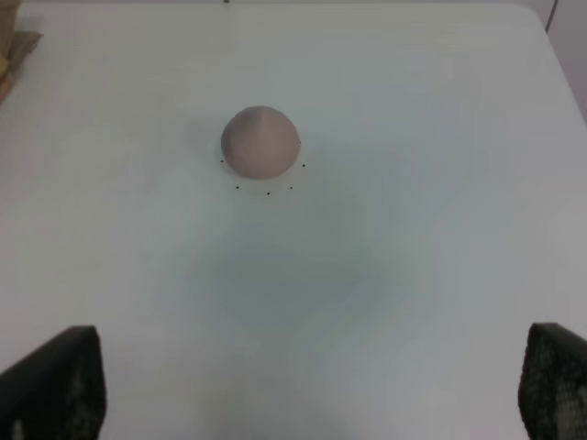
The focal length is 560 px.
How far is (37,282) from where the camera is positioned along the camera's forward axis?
0.430m

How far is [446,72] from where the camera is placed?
611 millimetres

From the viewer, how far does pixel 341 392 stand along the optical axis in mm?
381

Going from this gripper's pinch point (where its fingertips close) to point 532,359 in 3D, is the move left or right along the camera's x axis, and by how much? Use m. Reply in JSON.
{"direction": "right", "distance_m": 0.051}

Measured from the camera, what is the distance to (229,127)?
49.0 centimetres

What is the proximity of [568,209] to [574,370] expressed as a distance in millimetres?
425

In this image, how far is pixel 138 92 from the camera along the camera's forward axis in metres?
0.575

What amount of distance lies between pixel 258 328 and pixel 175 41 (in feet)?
1.228

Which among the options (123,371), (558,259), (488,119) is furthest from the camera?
(488,119)

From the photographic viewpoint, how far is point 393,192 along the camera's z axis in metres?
0.498

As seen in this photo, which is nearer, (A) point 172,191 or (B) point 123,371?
(B) point 123,371

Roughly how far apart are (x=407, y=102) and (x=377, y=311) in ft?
0.827

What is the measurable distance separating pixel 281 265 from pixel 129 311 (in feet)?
0.391

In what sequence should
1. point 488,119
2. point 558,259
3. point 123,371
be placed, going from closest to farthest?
point 123,371 → point 558,259 → point 488,119

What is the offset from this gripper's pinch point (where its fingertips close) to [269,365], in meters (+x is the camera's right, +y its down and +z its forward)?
(-0.021, 0.071, 0.272)

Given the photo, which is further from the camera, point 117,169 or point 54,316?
point 117,169

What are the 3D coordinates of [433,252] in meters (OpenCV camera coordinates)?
(0.113, 0.026, 0.457)

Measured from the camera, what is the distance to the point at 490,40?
2.136 ft

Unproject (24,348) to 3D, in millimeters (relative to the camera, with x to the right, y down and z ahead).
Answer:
(-190, 90, 395)

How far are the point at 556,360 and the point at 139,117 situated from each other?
49.9cm

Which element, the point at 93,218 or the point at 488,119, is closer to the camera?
the point at 93,218

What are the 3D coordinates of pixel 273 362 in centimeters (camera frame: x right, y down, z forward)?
(-1.5, 10.0, 39.3)

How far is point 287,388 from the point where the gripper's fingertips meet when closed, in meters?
0.275

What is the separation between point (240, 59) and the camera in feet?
2.021

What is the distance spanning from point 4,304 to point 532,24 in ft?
2.083

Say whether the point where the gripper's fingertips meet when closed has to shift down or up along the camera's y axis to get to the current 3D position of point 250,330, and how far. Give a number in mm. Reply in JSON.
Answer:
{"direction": "down", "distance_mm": 50}

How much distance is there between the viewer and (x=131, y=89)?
57.8 centimetres
